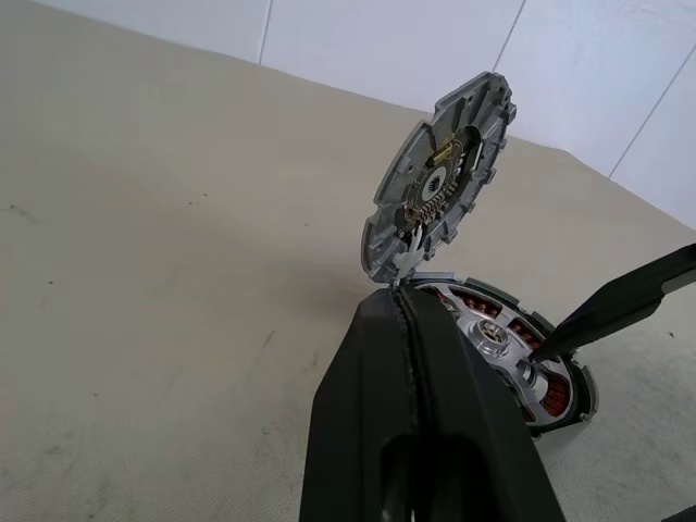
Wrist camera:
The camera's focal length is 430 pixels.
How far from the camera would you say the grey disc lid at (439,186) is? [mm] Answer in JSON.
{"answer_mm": 172}
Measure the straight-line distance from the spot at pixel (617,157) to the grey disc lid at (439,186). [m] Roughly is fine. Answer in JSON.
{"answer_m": 0.99}
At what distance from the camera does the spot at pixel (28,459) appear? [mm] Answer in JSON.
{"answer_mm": 115}
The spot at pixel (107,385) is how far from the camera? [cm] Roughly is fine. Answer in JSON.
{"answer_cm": 14}
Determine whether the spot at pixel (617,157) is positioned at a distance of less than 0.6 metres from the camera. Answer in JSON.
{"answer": false}
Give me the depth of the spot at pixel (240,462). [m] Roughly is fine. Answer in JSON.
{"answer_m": 0.13}
